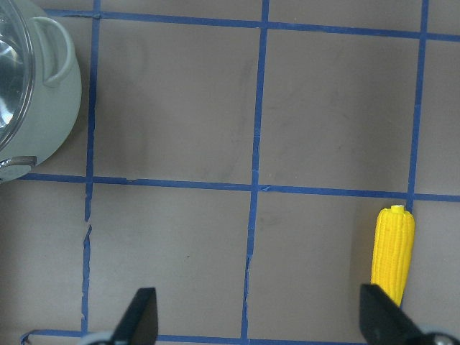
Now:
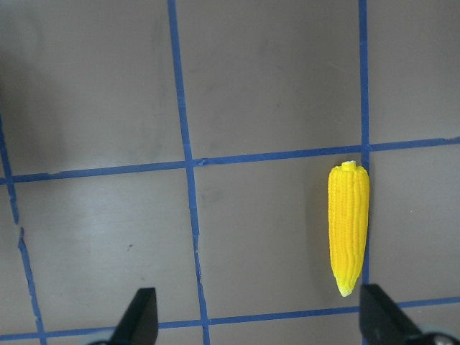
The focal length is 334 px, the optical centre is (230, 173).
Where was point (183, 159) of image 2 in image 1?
[250, 183]
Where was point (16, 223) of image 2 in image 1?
[86, 220]
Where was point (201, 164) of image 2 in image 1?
[265, 190]
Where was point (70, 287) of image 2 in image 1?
[123, 289]
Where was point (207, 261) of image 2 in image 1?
[256, 280]
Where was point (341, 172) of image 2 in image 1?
[392, 214]
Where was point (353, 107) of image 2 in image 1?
[404, 159]
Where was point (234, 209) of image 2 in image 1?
[288, 235]
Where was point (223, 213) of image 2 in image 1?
[278, 237]
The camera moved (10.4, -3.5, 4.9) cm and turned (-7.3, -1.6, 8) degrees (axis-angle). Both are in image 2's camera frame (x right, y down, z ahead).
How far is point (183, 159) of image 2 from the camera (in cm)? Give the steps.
Same point in image 1: (250, 183)
Lens distortion: small
Corrected for the turn = (250, 183) rotated by (7.3, 1.6, -8) degrees = (258, 137)
Parallax in x = 258 - 183 = 75 px
Pixels from centre = 258 - 230 = 28 px
Depth = (focal length * move right - pixels from centre * move ahead) / parallax = (334 * 10.4 - 28 * 4.9) / 75 = (3473.6 - 137.2) / 75 = 3336.4 / 75 = 44.5 cm
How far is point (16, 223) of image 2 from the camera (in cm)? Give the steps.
Same point in image 1: (86, 220)
Lens distortion: small
Corrected for the turn = (86, 220) rotated by (7.3, 1.6, -8) degrees = (104, 195)
Parallax in x = 104 - 16 = 88 px
Pixels from centre = 104 - 230 = -126 px
Depth = (focal length * move right - pixels from centre * move ahead) / parallax = (334 * 10.4 - (-126) * 4.9) / 88 = (3473.6 - (-617.4)) / 88 = 4091 / 88 = 46.5 cm
